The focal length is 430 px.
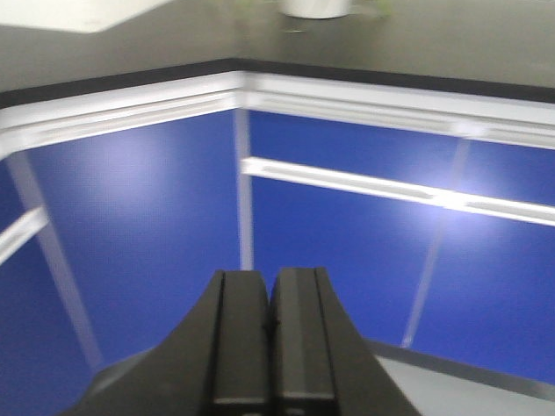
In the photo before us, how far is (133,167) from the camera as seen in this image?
0.75 metres

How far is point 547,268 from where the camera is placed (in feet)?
2.72

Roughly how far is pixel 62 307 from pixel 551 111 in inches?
35.55

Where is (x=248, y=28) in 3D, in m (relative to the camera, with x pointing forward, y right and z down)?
(0.863, -0.058, -0.363)

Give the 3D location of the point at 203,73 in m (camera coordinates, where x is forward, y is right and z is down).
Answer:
(0.699, -0.121, -0.221)

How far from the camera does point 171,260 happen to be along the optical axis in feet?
3.02

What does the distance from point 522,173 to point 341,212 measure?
0.32 metres

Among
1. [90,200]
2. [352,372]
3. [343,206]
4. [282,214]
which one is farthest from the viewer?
[282,214]

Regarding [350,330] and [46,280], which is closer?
[350,330]

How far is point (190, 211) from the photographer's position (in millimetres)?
869

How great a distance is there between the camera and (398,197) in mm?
820

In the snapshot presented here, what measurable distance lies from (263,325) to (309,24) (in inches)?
35.90

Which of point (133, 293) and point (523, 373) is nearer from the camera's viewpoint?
point (133, 293)

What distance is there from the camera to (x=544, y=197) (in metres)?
0.75

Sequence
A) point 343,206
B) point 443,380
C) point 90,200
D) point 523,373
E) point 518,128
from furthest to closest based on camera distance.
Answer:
point 443,380 > point 523,373 > point 343,206 > point 90,200 > point 518,128

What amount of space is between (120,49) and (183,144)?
187mm

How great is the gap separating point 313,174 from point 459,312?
453mm

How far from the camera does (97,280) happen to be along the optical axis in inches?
33.68

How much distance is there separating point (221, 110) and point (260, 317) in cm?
69.9

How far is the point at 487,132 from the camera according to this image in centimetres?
70.1

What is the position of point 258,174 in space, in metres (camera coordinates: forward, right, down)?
(0.882, -0.038, -0.069)

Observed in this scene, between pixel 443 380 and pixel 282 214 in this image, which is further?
pixel 443 380

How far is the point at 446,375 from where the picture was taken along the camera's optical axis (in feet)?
4.00
